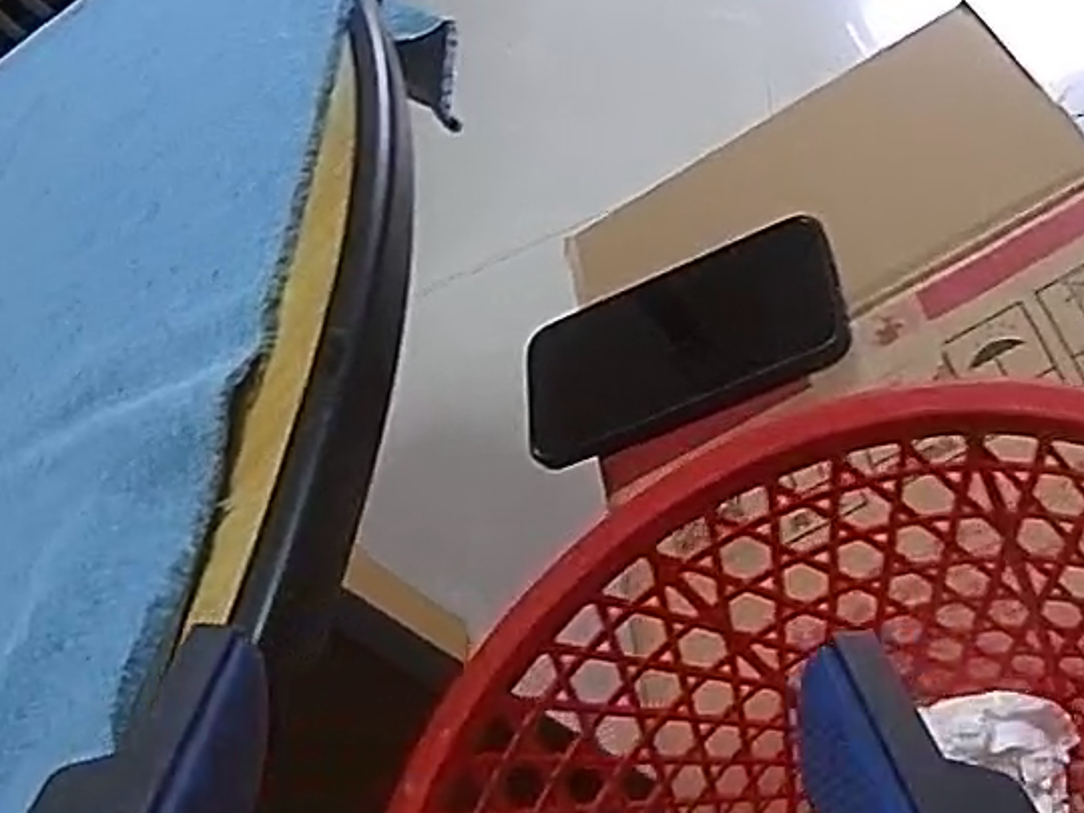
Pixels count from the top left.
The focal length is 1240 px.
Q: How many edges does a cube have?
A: 12 edges
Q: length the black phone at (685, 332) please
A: approx. 5.7 inches
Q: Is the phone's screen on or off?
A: Off
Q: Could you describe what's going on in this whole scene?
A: A gripper with two blue-tipped fingers reaches over a red plastic basket with a crumpled white item inside. Beyond the basket, a black phone lies near some printed cardboard on a pale, shiny surface. A fuzzy blue cloth covers a dark-rimmed surface on the left.
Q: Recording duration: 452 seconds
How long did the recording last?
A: 452 seconds
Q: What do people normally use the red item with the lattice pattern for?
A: Holding or carrying things
